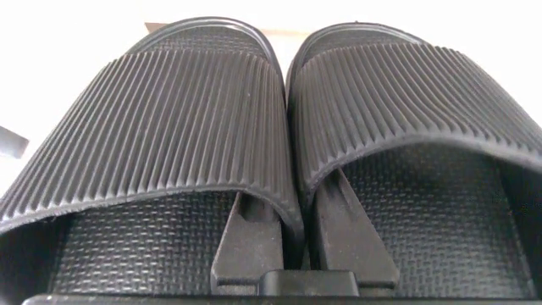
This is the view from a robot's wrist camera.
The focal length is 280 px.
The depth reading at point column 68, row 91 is 34 cm.
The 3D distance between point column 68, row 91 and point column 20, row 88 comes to 5 cm.
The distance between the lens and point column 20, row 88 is 33 cm.
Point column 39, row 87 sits 33 cm from the camera.
